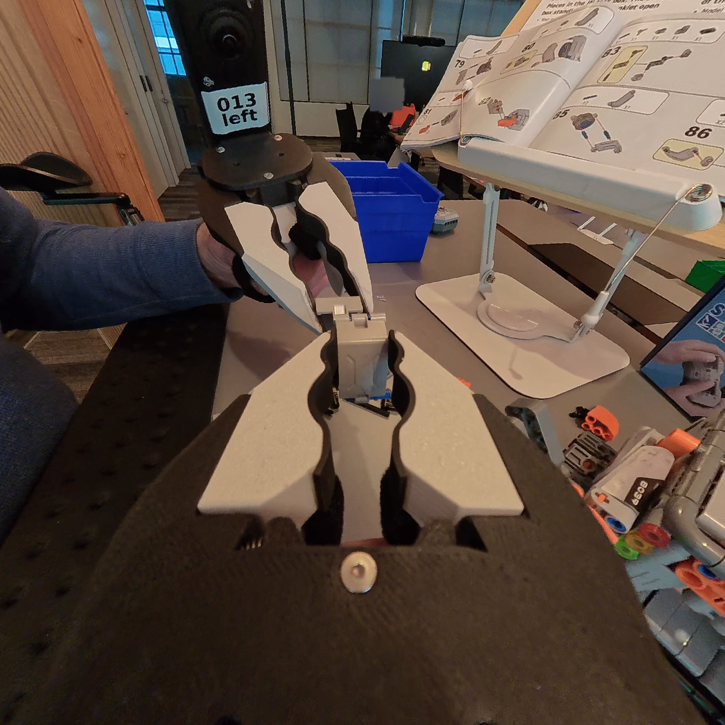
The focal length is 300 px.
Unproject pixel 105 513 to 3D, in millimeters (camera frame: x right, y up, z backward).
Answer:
(-155, -91, -183)

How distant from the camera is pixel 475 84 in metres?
0.325

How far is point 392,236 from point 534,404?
0.389 m

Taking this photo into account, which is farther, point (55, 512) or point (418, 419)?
point (55, 512)

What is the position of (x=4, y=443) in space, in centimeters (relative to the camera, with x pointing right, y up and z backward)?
(-21.5, -4.9, -18.3)

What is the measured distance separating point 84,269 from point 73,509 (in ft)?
0.703

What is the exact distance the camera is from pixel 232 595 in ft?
0.153

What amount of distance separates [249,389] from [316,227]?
16.5 centimetres

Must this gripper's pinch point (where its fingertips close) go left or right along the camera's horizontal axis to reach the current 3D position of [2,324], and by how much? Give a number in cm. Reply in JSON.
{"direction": "left", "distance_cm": 35.2}

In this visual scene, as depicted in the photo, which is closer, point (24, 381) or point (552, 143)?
point (24, 381)

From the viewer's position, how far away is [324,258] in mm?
216

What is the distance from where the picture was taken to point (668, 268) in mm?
1520

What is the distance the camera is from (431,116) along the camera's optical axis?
360 mm

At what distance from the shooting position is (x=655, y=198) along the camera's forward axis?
0.655ft

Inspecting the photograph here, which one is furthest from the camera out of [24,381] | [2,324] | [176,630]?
[2,324]

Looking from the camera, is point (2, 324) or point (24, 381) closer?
point (24, 381)

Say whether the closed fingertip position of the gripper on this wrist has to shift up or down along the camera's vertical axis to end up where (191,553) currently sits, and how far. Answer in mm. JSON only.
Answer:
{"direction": "down", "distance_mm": 49}

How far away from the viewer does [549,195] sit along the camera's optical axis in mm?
257

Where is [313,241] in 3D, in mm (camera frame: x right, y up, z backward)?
(-35, 85, -213)

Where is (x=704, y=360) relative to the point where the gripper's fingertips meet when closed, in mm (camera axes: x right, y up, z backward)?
(304, -13, -118)

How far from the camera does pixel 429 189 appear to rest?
458mm

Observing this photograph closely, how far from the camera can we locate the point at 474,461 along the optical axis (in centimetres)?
7.3

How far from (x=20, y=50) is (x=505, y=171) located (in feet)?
2.143

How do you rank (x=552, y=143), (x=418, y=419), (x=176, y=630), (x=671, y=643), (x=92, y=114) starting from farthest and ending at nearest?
(x=92, y=114) → (x=552, y=143) → (x=671, y=643) → (x=418, y=419) → (x=176, y=630)

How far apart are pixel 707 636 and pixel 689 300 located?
50.3 cm

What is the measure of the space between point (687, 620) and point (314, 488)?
19.1 centimetres

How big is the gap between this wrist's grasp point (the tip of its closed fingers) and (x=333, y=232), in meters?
0.072
